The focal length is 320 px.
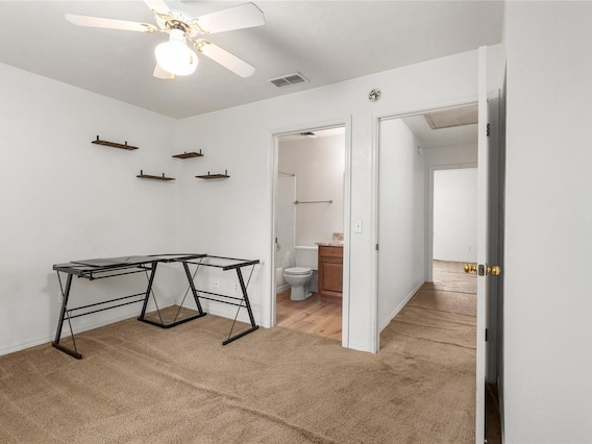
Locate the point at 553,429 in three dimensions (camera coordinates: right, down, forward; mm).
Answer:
(1094, 881, 1324)

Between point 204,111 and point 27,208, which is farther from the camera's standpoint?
point 204,111

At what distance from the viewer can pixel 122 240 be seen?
140 inches

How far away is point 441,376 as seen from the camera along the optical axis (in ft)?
7.61

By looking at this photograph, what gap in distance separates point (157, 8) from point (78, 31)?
1027mm

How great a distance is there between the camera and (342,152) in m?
5.10

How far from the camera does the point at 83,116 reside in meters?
3.21

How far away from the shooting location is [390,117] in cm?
268

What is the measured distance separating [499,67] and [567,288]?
164 cm

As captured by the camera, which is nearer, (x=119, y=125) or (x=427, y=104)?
(x=427, y=104)

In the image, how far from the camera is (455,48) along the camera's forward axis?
7.50 feet

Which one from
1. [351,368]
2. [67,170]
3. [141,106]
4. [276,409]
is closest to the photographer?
[276,409]

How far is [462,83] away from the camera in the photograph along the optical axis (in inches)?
92.7

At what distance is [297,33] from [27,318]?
3.25 metres

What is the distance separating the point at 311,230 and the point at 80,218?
10.4 ft

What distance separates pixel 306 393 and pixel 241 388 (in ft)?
1.47

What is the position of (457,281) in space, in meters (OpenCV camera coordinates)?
(2.96, 1.10, 5.79)

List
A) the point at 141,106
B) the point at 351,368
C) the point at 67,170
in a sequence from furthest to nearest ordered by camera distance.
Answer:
the point at 141,106, the point at 67,170, the point at 351,368

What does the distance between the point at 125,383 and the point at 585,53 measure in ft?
10.3

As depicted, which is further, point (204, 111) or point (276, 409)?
point (204, 111)

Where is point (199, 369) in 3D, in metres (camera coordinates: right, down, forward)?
(-0.73, 1.12, 2.45)

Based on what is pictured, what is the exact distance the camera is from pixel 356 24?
203 centimetres

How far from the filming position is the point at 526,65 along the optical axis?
137 cm
